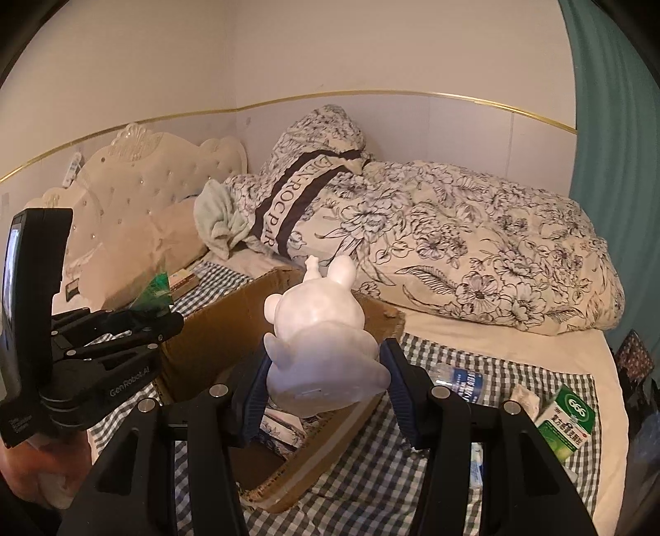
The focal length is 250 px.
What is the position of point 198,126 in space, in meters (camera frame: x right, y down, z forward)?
(-0.868, -0.997, 1.305)

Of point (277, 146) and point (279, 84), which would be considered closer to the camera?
point (277, 146)

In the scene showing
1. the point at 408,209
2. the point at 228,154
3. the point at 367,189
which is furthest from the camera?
the point at 228,154

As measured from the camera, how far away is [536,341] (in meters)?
0.421

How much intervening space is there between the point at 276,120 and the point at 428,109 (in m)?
0.946

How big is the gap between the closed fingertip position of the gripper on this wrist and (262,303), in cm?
30.1

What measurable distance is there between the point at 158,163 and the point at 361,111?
45.32 inches

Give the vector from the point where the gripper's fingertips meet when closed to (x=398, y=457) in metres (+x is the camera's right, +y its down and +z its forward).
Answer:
(0.093, 0.209, 0.147)

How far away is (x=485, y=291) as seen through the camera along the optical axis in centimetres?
46.0

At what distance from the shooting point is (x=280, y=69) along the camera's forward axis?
1.184 meters

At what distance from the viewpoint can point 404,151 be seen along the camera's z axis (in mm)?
1100

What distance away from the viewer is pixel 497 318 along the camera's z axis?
1.499 feet

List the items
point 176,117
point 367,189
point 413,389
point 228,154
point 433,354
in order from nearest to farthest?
1. point 413,389
2. point 433,354
3. point 367,189
4. point 176,117
5. point 228,154

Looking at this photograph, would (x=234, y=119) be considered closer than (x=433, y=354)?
No

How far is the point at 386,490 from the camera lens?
0.233 metres

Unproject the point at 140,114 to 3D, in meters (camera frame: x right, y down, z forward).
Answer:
(-1.112, -0.960, 0.947)

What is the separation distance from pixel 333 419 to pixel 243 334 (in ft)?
0.801

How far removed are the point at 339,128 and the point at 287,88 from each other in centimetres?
75.3

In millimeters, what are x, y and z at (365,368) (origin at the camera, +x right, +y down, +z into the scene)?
(13, 33, 87)

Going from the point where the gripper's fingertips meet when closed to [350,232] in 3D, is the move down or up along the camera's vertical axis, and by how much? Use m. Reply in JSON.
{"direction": "up", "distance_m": 0.135}

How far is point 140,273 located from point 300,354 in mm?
676

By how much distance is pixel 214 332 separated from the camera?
13.44 inches

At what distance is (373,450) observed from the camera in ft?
0.950

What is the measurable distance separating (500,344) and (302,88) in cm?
155.1

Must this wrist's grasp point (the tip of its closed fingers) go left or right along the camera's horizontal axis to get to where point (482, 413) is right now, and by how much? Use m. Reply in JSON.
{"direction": "right", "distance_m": 0.046}

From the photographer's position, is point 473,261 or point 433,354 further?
point 473,261

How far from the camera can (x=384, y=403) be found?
13.89 inches
